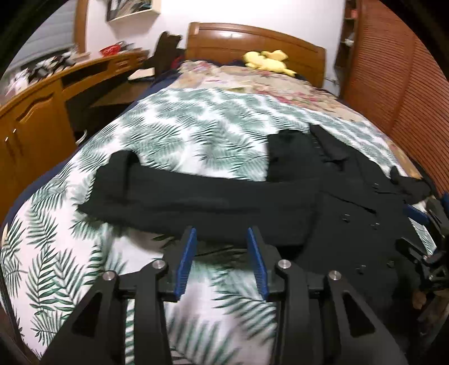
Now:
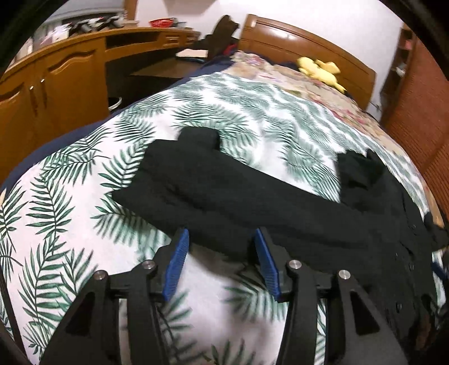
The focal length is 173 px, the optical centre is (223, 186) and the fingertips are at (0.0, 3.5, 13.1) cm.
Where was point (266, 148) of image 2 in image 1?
[190, 150]
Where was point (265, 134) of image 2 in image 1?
[190, 139]
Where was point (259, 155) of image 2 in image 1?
[184, 158]
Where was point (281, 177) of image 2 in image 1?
[195, 171]
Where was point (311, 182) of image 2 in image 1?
[234, 168]
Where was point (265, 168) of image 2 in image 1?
[183, 168]
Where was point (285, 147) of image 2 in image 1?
[206, 145]
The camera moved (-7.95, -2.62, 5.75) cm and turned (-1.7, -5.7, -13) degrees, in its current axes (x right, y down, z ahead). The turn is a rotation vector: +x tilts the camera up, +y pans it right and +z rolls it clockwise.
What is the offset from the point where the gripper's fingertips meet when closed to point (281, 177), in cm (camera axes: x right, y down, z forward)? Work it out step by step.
In image 1: (195, 171)
Lens distortion: small
Without the rotation = (195, 171) rotated by (1.7, 5.7, 13) degrees = (217, 162)
Disparity in x = 217 - 281 = -64 px
Pixels from centre = 217 - 223 = -6 px
Depth = (focal length * move right - pixels from centre * move ahead) / disparity = (173 * (-7.95) - (-6) * 5.75) / (-64) = (-1375.35 - (-34.5)) / (-64) = -1340.85 / (-64) = 21.0 cm
Right of the camera: about 7.4 cm
Down from the camera: about -1.3 cm
Offset = (right, down, depth) - fingertips = (7.4, -1.3, 21.0) - (0.0, 3.5, 13.1) = (7.4, -4.8, 7.9) cm
Between the fingers? no
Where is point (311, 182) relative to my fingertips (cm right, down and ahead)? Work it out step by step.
In image 1: (234, 168)
Lens distortion: too large to triangulate
Estimated depth: about 23.9 cm
Right of the camera: about 13.5 cm
Down from the camera: about -0.7 cm
Offset = (right, down, depth) - fingertips = (13.5, -0.7, 23.9) - (0.0, 3.5, 13.1) = (13.5, -4.2, 10.8) cm
Between the fingers? no
